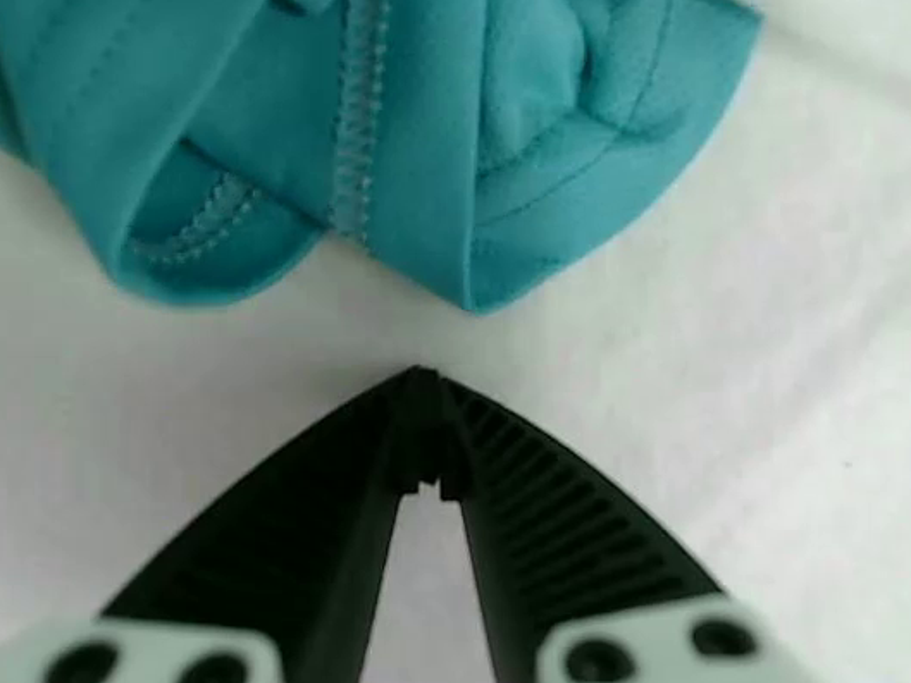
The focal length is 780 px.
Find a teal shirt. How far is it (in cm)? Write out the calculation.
Position in the image: (510, 93)
Endpoints: (24, 160), (750, 48)
Apparent size = √((750 - 24)² + (160 - 48)²) = 735 px
Real size ≈ 9.2 cm
Depth = focal length · real size / apparent size = 780 · 9.2 / 735 = 9.8 cm
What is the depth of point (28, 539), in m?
0.13
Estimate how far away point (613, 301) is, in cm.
11.2
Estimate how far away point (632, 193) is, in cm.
10.5
